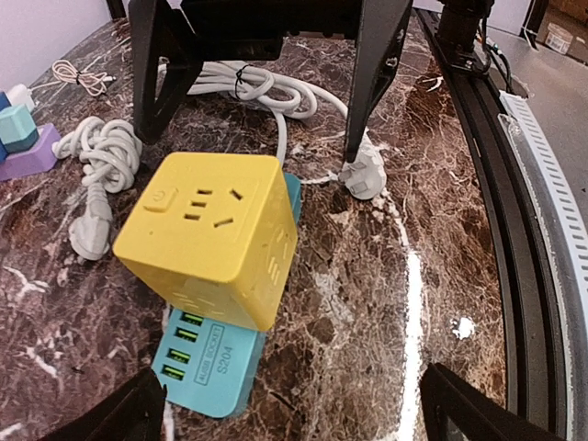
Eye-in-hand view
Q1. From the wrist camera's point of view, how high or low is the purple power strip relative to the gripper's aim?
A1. 4.2 centimeters up

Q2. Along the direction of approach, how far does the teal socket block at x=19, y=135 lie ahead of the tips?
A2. roughly 18.5 centimeters

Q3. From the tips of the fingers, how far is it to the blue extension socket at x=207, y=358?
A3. roughly 7.0 centimeters

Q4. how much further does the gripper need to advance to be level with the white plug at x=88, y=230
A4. roughly 11.0 centimeters

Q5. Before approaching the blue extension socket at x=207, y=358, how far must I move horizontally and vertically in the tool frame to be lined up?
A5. 4.3 centimeters left; 3.5 centimeters down

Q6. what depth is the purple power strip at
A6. roughly 25.8 centimeters

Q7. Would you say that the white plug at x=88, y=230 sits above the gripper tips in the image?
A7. yes

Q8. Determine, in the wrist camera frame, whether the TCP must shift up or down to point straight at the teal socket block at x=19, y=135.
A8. up

